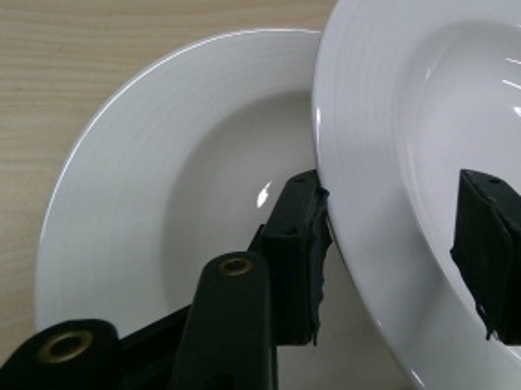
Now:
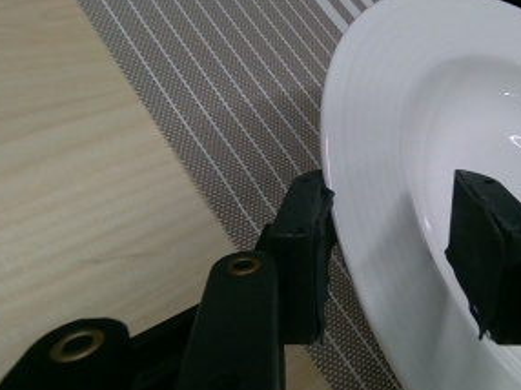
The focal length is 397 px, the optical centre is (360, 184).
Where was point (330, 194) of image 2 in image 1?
on the gripper
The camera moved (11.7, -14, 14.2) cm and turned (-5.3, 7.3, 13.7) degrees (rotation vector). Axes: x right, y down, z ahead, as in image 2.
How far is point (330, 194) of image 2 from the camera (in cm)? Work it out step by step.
Match in image 1: it moves with the camera, so can't triangulate
Estimated depth ≈ 9.4 cm
